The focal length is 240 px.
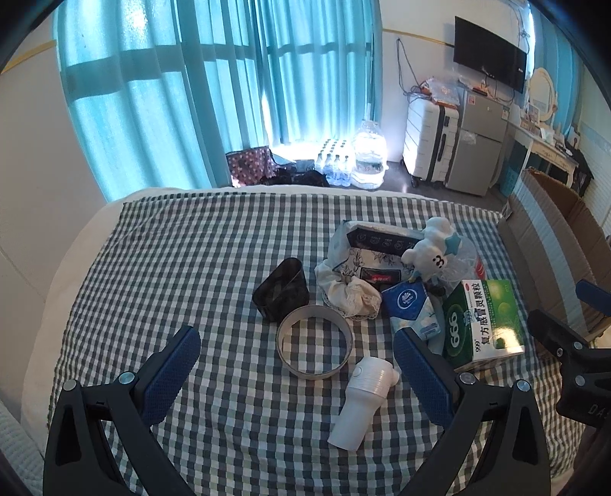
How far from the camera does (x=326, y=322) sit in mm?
276

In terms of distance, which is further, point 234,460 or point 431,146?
point 431,146

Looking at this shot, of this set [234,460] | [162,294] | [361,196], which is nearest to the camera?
[234,460]

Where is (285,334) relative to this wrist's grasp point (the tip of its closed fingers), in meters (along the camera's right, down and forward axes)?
(-0.013, 0.051, 0.141)

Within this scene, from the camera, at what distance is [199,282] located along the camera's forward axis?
32.6 centimetres

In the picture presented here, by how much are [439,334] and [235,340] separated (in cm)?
24.9

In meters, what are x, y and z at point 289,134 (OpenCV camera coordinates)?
(-0.057, -1.100, 1.827)

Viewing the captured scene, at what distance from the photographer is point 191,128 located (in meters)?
0.853

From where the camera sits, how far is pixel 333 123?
5.530ft

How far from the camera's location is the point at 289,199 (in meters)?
0.404

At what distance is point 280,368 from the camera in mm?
245

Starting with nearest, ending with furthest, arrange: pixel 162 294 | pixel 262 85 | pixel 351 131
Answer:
pixel 162 294 → pixel 262 85 → pixel 351 131

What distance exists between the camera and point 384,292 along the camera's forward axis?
0.264m

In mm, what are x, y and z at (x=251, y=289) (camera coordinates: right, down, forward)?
(-60, 38, 313)

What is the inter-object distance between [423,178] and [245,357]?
5.480ft

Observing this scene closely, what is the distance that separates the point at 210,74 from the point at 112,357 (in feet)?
4.533

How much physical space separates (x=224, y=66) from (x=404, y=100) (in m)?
1.292

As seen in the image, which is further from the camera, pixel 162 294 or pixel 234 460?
pixel 162 294

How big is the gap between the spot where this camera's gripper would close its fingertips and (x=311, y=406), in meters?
0.149

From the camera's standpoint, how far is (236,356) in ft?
0.840

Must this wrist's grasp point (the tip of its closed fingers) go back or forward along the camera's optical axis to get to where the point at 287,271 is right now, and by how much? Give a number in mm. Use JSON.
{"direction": "forward", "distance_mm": 151}

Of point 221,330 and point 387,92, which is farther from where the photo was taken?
point 387,92

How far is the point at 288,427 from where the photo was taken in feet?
0.669

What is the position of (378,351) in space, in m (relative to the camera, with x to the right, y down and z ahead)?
(0.095, 0.104, 0.248)

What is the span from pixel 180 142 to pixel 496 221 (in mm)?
1091

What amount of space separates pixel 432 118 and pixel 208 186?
1387 millimetres

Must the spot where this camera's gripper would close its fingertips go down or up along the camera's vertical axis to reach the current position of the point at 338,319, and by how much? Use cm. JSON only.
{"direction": "down", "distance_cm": 3.2}
